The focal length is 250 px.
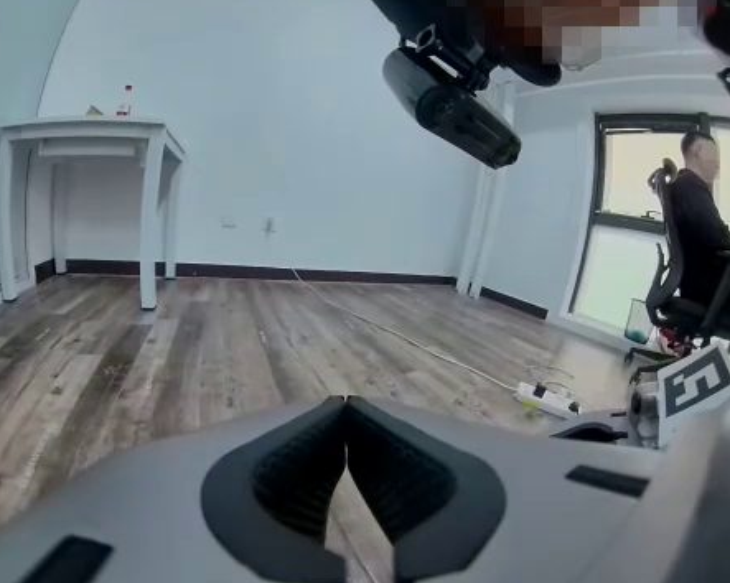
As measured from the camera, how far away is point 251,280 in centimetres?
150.1

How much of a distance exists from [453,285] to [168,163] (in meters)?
2.635

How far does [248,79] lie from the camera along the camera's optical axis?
3.647ft

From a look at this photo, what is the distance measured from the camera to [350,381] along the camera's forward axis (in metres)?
0.710

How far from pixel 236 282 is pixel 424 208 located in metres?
1.634

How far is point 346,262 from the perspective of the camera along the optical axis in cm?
188.2

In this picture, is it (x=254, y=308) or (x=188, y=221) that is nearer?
(x=254, y=308)

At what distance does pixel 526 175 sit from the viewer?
6.096 ft

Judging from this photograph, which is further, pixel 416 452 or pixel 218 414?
pixel 218 414

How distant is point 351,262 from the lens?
1905 mm

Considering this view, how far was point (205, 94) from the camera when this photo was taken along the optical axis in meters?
1.023

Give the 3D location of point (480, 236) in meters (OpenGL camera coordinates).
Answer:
(1.103, 0.511, -2.240)

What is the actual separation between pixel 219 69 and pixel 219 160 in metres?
0.582

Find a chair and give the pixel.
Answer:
[664, 274]

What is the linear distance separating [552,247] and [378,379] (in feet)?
6.164

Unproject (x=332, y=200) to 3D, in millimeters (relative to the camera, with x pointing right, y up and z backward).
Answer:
(-227, 645, -1664)

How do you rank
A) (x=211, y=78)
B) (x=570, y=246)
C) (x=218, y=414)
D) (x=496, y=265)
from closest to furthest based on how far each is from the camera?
(x=218, y=414) < (x=211, y=78) < (x=570, y=246) < (x=496, y=265)

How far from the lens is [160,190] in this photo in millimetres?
1078
